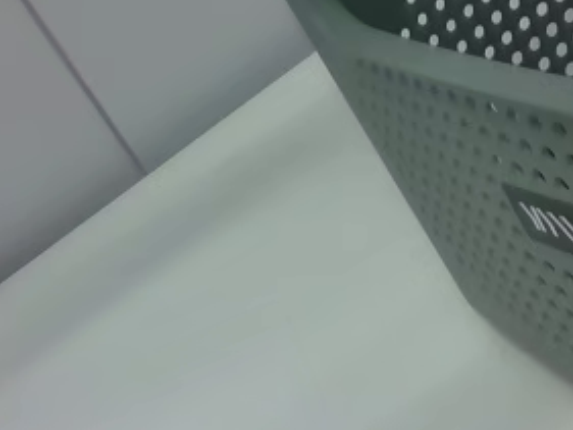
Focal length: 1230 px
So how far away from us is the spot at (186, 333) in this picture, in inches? 24.5 in
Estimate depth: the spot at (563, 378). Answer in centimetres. 45.5 cm
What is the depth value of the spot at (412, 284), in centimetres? 55.4 cm
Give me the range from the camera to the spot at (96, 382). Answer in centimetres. 63.0 cm
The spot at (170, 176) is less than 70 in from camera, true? yes
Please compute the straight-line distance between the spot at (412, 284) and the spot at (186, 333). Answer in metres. 0.131 m
